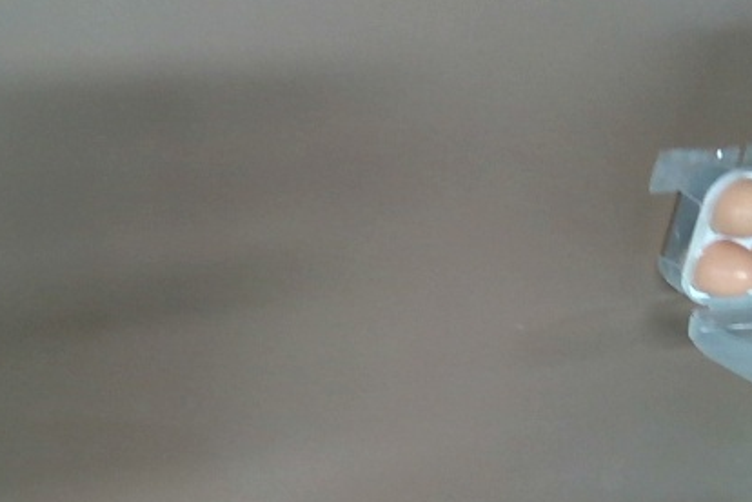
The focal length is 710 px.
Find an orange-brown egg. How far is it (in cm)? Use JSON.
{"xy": [725, 271], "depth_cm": 50.0}
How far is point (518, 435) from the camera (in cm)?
59.1
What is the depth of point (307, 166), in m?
0.447
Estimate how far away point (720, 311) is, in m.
0.533
